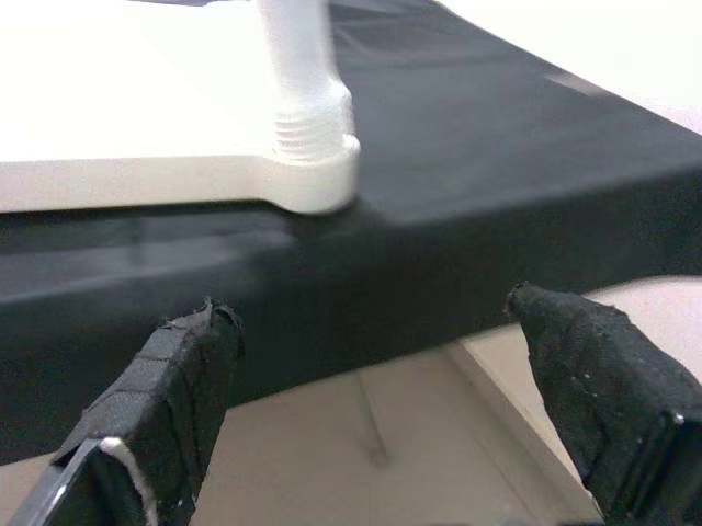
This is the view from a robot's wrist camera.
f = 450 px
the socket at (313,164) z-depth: 23.2 cm
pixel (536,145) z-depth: 32.2 cm
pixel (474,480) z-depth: 82.9 cm
